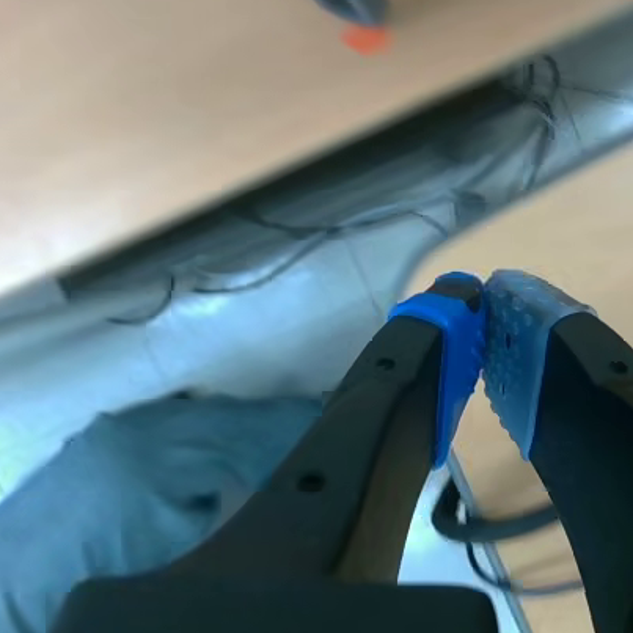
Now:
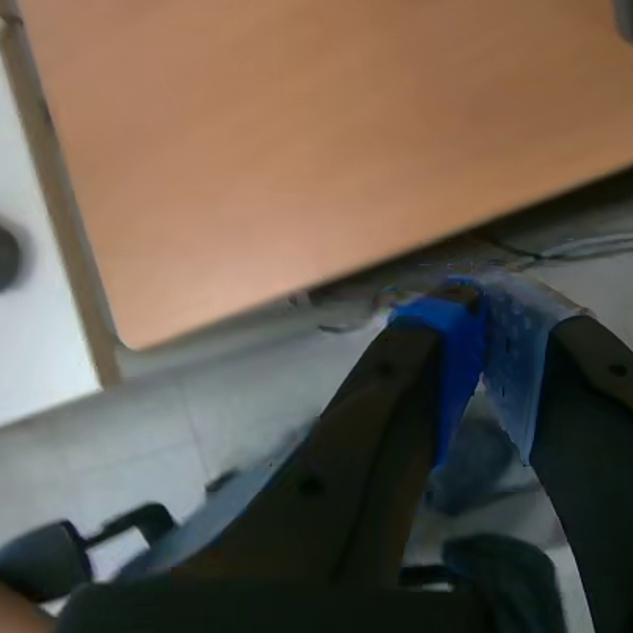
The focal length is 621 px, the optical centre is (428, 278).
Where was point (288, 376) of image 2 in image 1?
[86, 376]
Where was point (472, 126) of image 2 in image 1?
[188, 101]
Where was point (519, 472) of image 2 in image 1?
hidden
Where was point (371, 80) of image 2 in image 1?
[72, 54]
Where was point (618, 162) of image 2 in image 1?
[336, 134]
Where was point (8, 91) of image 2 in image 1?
out of view
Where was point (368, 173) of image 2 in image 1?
[81, 156]
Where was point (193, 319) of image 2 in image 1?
out of view
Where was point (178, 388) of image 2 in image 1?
out of view
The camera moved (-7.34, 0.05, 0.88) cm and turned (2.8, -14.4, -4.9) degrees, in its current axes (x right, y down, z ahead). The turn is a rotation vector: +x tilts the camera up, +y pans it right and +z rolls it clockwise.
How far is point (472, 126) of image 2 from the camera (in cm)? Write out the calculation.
In image 1: (188, 101)
Lens distortion: small
With the camera's turn undone = (188, 101) rotated by (-2.8, 14.4, 4.9) degrees = (370, 131)
Disparity in x = 370 - 472 = -102 px
Pixels from centre = 370 - 428 = -58 px
Depth = (focal length × move right - pixels from centre × move ahead) / disparity = (621 × (-7.34) - (-58) × 0.88) / (-102) = (-4558.14 - (-51.04)) / (-102) = -4507.1 / (-102) = 44.2 cm
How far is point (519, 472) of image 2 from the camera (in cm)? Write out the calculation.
In image 1: hidden, so can't triangulate
Depth ≈ 107.0 cm
